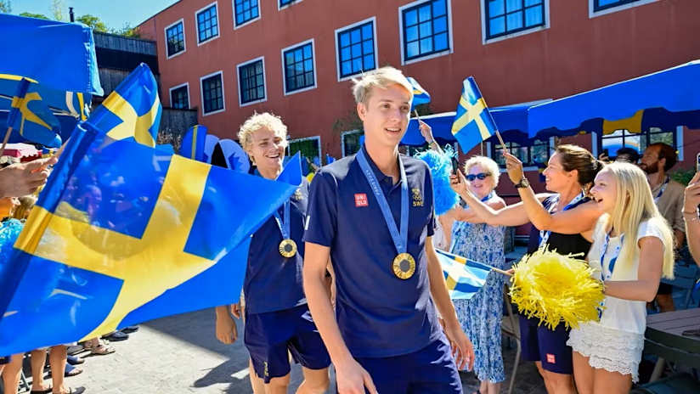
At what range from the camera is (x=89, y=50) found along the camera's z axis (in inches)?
95.3

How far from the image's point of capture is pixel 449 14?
13.0 metres

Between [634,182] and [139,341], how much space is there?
18.4 ft

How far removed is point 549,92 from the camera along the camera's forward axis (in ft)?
37.6

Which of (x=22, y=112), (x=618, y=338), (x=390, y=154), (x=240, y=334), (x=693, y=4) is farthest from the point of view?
(x=693, y=4)

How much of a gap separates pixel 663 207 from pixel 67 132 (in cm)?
694

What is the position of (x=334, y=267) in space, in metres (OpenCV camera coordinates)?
(-0.07, 0.31, 2.05)

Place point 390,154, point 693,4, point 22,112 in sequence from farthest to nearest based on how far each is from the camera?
point 693,4
point 22,112
point 390,154

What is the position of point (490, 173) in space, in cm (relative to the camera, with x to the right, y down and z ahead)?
(116, -19, 384)

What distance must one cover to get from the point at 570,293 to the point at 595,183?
0.69 m

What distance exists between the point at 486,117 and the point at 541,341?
7.22 feet

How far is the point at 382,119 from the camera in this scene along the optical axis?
2014 mm

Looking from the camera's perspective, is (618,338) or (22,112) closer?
(618,338)

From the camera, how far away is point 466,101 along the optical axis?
455cm

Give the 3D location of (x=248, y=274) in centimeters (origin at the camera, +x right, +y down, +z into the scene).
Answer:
(-67, 52, 309)

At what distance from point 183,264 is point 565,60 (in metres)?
11.4

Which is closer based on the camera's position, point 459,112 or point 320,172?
point 320,172

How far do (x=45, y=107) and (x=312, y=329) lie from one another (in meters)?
2.73

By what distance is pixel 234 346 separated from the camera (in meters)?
5.42

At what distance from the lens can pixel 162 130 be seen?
19844 mm

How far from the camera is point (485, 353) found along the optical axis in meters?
3.67

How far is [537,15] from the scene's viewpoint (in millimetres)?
11516

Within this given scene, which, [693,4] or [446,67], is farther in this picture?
[446,67]
